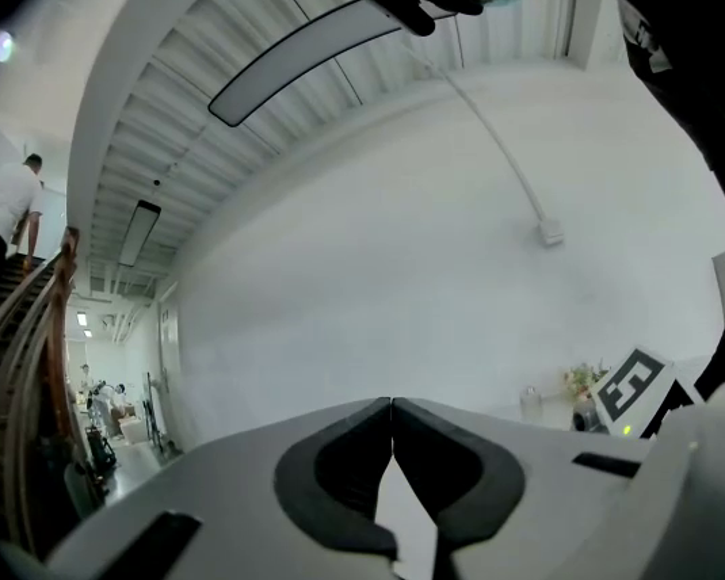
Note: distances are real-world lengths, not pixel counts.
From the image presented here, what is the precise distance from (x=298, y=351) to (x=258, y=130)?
1.456 metres

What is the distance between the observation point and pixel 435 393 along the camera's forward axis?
685 mm

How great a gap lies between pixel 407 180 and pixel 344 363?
846 millimetres

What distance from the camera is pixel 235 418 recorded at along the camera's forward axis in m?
1.180

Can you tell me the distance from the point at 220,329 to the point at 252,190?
984 millimetres

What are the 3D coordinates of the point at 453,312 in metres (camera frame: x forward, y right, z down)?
(0.695, 0.330, 0.081)

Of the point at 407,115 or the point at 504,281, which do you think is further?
the point at 407,115

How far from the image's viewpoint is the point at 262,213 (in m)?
1.206

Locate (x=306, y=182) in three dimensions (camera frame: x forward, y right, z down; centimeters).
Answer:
(107.7, -31.9, -60.2)

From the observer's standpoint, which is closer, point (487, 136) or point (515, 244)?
point (515, 244)

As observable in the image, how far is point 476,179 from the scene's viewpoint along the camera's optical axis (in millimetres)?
703

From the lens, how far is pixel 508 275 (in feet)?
2.045

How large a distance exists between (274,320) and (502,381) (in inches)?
42.80

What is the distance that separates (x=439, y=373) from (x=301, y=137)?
61.49 inches

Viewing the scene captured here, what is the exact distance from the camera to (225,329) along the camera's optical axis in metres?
1.259

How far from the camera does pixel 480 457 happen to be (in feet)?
0.140

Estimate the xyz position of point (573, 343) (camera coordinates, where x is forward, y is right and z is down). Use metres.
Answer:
(0.488, 0.745, 0.185)

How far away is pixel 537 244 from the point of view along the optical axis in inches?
23.04

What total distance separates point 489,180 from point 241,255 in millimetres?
1417

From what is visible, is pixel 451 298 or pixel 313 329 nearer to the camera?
pixel 451 298

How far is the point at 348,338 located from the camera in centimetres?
86.1
